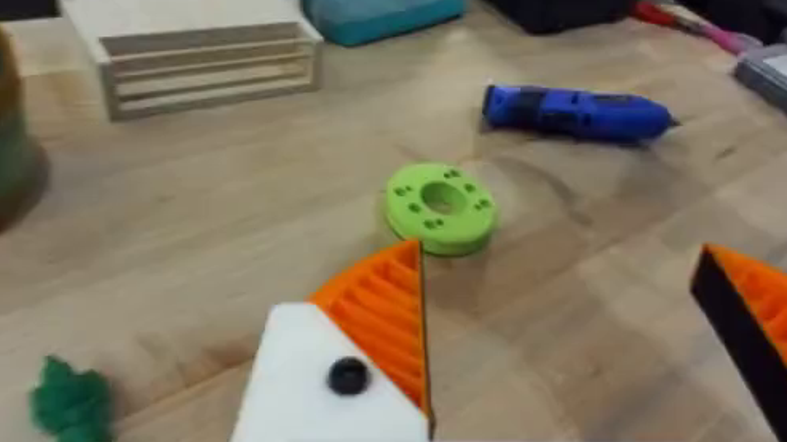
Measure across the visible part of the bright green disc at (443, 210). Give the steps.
Actual span ≈ 8.9 cm
Edges: (389, 180), (489, 236)
Span in the image = √((489 − 389)² + (236 − 180)²) = 115 px
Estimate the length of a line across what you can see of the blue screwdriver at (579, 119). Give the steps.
Actual span ≈ 4.5 cm
Edges: (578, 137), (582, 91)
Span in the image = √((582 − 578)² + (137 − 91)²) = 46 px
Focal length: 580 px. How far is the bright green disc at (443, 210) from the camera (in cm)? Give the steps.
Depth = focal length × actual span / span in the image = 580 × 8.9 / 115 = 44.9 cm
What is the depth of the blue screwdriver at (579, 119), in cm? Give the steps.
Depth = focal length × actual span / span in the image = 580 × 4.5 / 46 = 56.7 cm
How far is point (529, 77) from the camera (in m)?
0.669
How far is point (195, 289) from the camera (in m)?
0.367
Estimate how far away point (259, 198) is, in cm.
43.4
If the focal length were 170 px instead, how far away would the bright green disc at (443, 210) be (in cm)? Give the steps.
Depth = focal length × actual span / span in the image = 170 × 8.9 / 115 = 13.2 cm
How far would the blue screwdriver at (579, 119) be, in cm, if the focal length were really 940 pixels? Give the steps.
Depth = focal length × actual span / span in the image = 940 × 4.5 / 46 = 92.0 cm
